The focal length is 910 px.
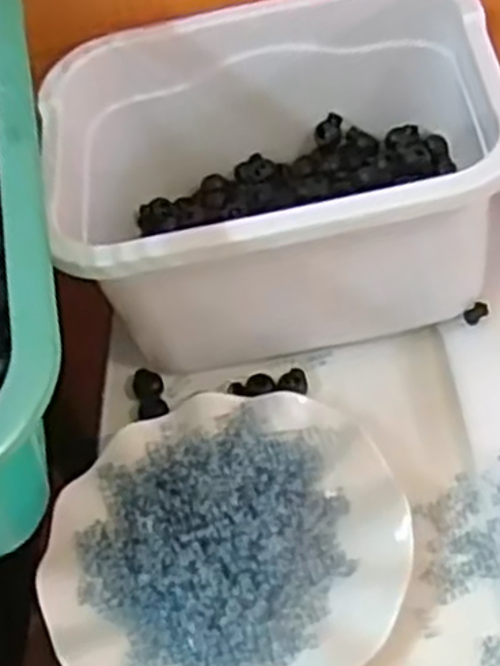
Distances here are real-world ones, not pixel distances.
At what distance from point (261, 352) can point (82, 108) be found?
17.4 centimetres

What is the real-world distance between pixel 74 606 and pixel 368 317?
0.764 ft

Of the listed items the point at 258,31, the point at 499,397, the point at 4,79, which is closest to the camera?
the point at 4,79

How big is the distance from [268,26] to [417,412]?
243mm

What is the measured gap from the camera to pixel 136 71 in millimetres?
581

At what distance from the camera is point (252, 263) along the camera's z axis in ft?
1.703

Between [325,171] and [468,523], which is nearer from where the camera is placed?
[468,523]

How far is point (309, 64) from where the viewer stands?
0.582 metres

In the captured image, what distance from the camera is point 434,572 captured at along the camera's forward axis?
444 mm

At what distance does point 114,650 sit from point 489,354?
0.259 m

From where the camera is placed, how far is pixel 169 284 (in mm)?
518

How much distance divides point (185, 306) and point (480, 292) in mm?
173

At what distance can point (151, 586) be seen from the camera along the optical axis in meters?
0.442

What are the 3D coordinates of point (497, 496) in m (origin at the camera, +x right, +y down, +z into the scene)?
(0.128, 0.084, 0.455)

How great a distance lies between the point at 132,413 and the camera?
548 mm

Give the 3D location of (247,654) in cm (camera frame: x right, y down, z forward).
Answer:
(-0.2, 15.2, 41.6)

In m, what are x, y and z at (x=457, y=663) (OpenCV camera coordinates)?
(0.098, 0.158, 0.412)

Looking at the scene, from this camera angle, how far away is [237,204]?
23.62 inches

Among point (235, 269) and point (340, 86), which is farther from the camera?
point (340, 86)

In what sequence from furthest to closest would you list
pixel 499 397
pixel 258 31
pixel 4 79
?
pixel 258 31 > pixel 499 397 > pixel 4 79

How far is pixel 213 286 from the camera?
0.521 metres

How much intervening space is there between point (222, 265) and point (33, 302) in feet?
0.634

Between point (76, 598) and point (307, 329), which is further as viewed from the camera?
point (307, 329)
